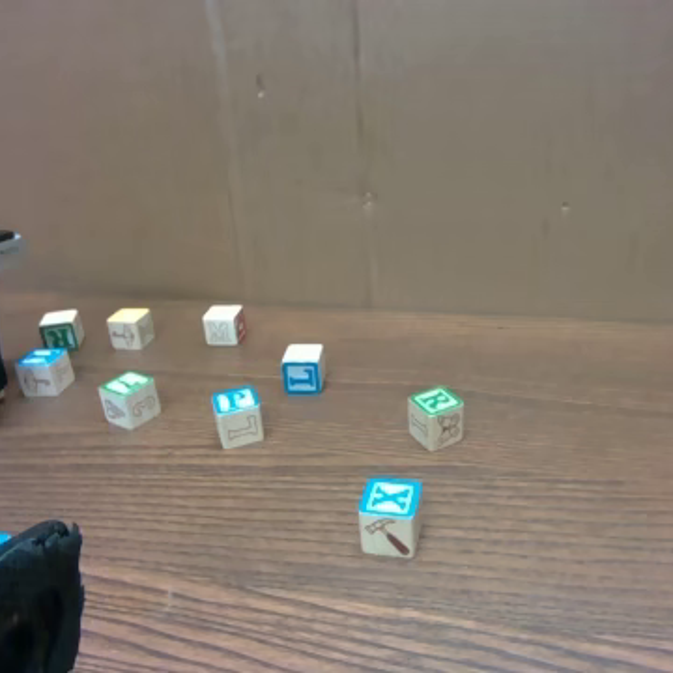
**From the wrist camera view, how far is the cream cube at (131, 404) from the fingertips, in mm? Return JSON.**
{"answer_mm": 412}

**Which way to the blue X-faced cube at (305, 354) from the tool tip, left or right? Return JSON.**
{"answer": "left"}

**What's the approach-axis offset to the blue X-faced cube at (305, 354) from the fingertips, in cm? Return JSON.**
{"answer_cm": 36.9}

